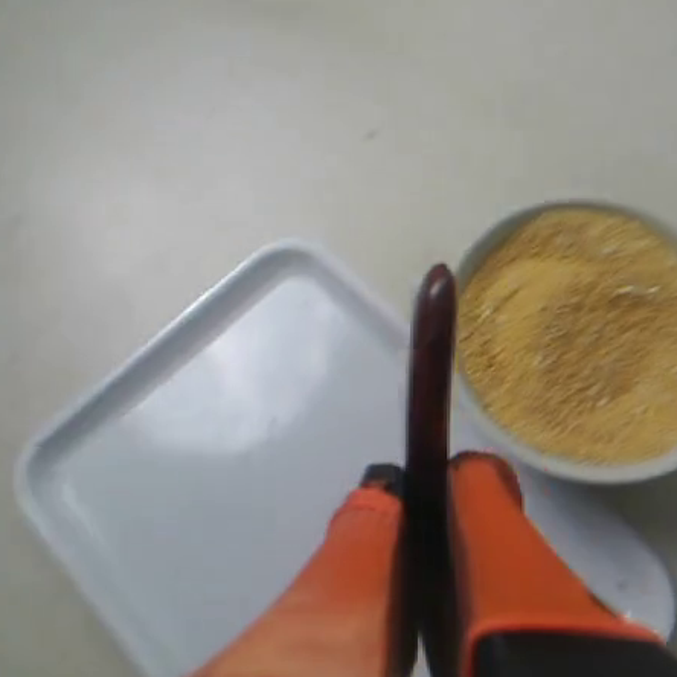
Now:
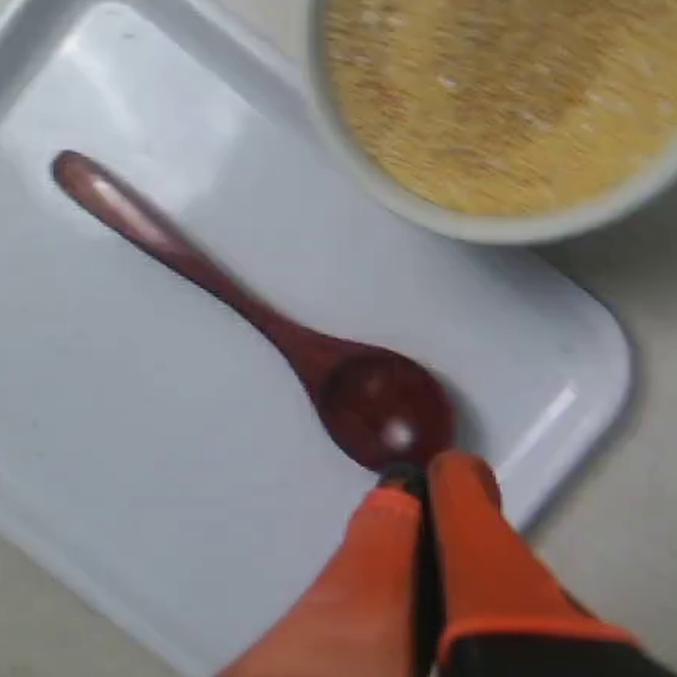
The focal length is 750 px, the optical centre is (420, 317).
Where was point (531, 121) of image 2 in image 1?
[595, 397]
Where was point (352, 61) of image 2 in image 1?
[472, 337]
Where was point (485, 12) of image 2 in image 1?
[566, 321]
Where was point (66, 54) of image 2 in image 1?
[258, 309]
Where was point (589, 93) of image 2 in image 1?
[637, 385]
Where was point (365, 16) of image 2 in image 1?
[482, 311]
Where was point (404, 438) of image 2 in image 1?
hidden
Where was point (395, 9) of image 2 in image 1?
[502, 311]
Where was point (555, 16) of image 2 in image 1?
[614, 330]
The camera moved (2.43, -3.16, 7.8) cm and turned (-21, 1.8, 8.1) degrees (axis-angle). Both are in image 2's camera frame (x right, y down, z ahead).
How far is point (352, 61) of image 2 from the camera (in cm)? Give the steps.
Same point in image 1: (472, 337)
Lens distortion: small
With the camera's turn undone = (472, 337) rotated by (21, -1.8, -8.1) degrees = (433, 46)
Parallax in x = 433 - 352 = 81 px
Pixels from centre = 433 - 420 = 13 px
Depth = (focal length × move right - pixels from centre × move ahead) / parallax = (750 × 2.43 - 13 × 7.8) / 81 = (1822.5 - 101.4) / 81 = 1721.1 / 81 = 21.2 cm
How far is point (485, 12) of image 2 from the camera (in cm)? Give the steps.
Same point in image 1: (566, 321)
Lens distortion: small
With the camera's turn undone = (566, 321) rotated by (21, -1.8, -8.1) degrees = (530, 14)
Parallax in x = 530 - 485 = 45 px
Pixels from centre = 530 - 420 = 110 px
Depth = (focal length × move right - pixels from centre × move ahead) / parallax = (750 × 2.43 - 110 × 7.8) / 45 = (1822.5 - 858) / 45 = 964.5 / 45 = 21.4 cm
